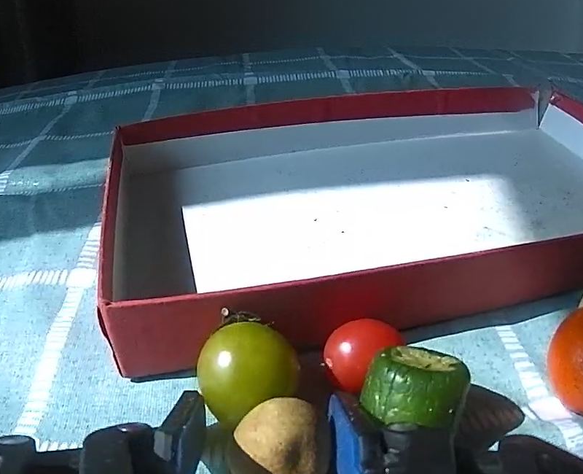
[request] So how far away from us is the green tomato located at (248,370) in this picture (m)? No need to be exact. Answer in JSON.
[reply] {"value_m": 0.15}
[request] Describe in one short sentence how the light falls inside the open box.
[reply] Bright light falls across part of the box's inside, while its left end is in shadow.
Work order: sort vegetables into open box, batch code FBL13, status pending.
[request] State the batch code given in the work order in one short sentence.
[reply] The batch code is FBL13.
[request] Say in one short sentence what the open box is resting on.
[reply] The box rests on a blue-green cloth with pale woven stripes.
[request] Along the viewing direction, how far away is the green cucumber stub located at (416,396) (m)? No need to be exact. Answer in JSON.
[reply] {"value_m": 0.12}
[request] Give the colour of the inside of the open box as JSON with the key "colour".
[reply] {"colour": "white"}
